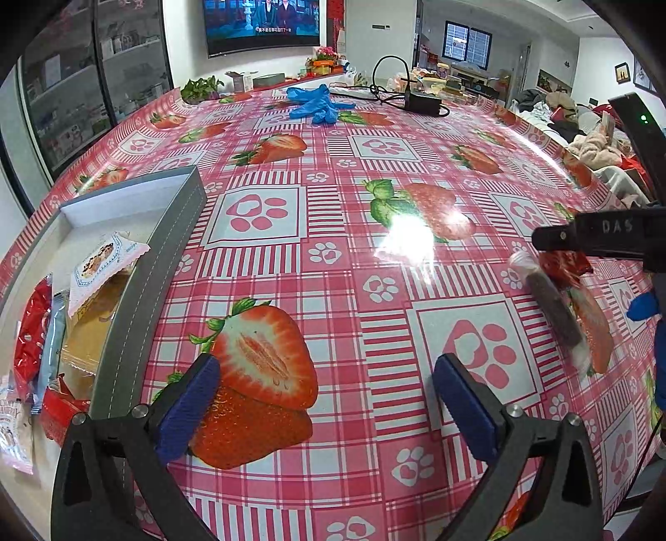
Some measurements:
true distance the surface at 252,259 to the surface at 354,316: 0.071 m
true distance the surface at 471,90 to the surface at 542,296: 1.486 m
true distance the surface at 388,149 to the surface at 112,219: 0.305 m
depth to the surface at 112,219: 0.181 m
